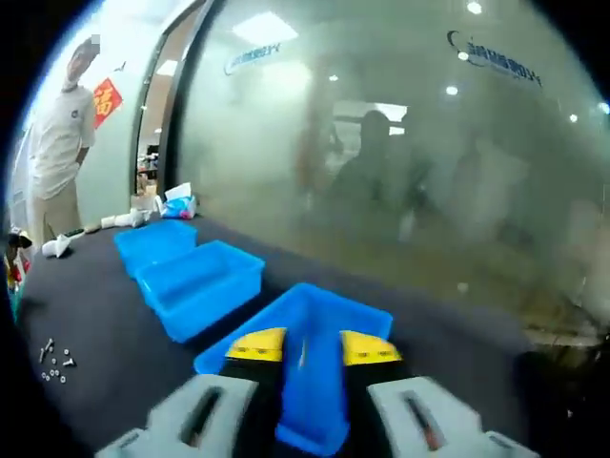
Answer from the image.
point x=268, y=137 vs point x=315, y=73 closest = Point x=315, y=73
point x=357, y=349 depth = 84mm
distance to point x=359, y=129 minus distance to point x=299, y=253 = -115mm
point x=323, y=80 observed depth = 339mm
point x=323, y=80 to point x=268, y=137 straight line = 190mm
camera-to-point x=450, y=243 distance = 315mm
